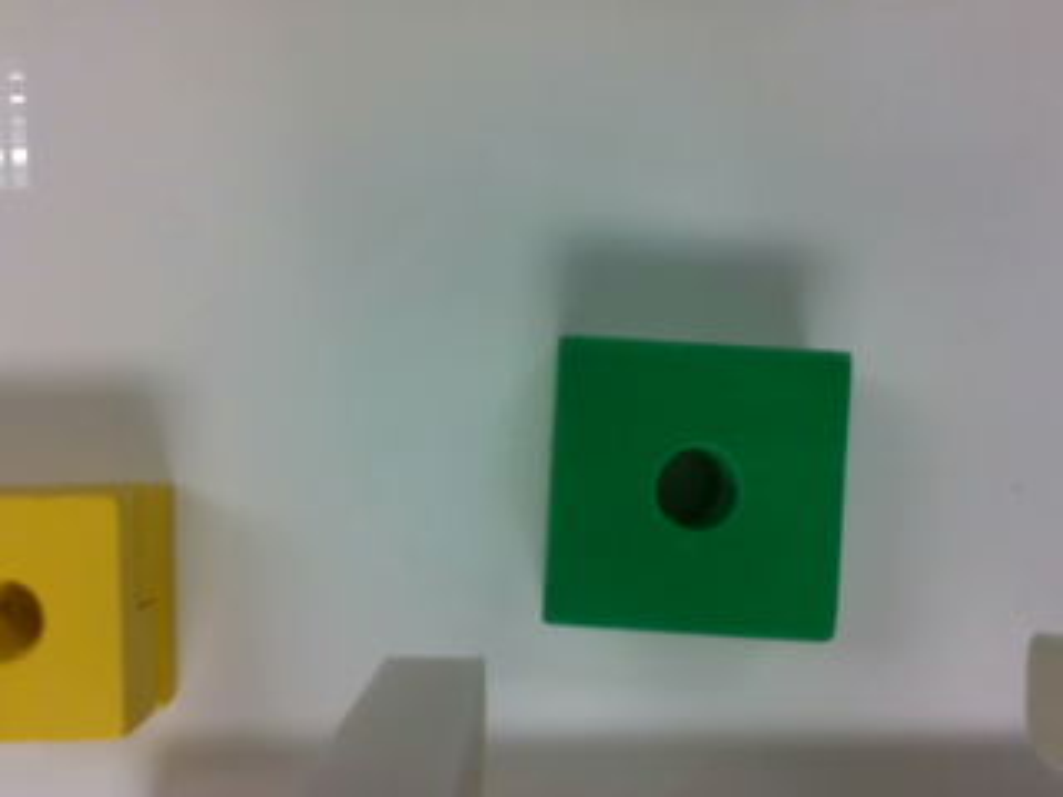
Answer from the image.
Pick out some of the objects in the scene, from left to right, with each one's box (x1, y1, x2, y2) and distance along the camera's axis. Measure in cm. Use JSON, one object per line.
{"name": "yellow cube", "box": [0, 485, 176, 741], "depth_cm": 20.9}
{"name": "green cube", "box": [545, 339, 850, 641], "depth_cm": 23.1}

